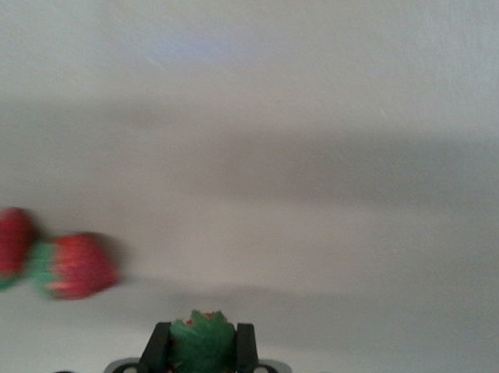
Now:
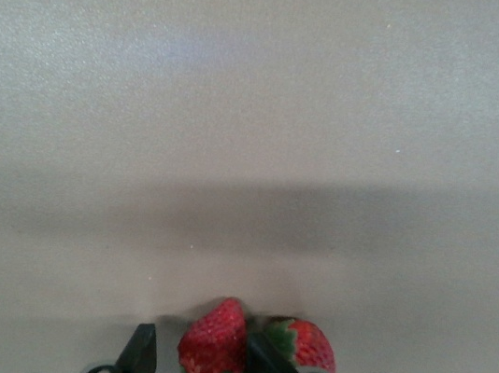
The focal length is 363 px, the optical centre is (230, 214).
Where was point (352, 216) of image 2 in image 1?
[119, 136]
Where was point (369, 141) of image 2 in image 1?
[125, 55]
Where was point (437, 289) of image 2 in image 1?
[221, 216]
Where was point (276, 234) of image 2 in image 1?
[46, 151]
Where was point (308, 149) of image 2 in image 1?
[63, 64]
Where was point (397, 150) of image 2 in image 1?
[156, 66]
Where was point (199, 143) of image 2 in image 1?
out of view
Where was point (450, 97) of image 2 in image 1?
[209, 4]
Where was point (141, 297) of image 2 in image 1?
out of view
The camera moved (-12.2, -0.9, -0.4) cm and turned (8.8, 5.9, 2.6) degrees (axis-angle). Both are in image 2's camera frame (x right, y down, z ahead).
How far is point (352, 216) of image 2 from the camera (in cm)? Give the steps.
Match in image 1: (119, 136)
Lens distortion: small
Without the rotation = (119, 136) rotated by (-8.8, -5.9, -2.6) degrees = (77, 197)
Disparity in x = 77 − 352 = -275 px
Pixels from centre = 77 − 230 = -153 px
Depth = (focal length × move right − pixels from centre × move ahead) ÷ disparity = (363 × (-12.2) − (-153) × (-0.4)) ÷ (-275) = (-4428.6 − 61.2) ÷ (-275) = -4489.8 ÷ (-275) = 16.3 cm
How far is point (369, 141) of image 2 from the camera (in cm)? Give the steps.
Match in image 1: (125, 55)
Lens distortion: small
Without the rotation = (125, 55) rotated by (-8.8, -5.9, -2.6) degrees = (84, 119)
Disparity in x = 84 − 369 = -285 px
Pixels from centre = 84 − 230 = -146 px
Depth = (focal length × move right − pixels from centre × move ahead) ÷ disparity = (363 × (-12.2) − (-146) × (-0.4)) ÷ (-285) = (-4428.6 − 58.4) ÷ (-285) = -4487 ÷ (-285) = 15.7 cm
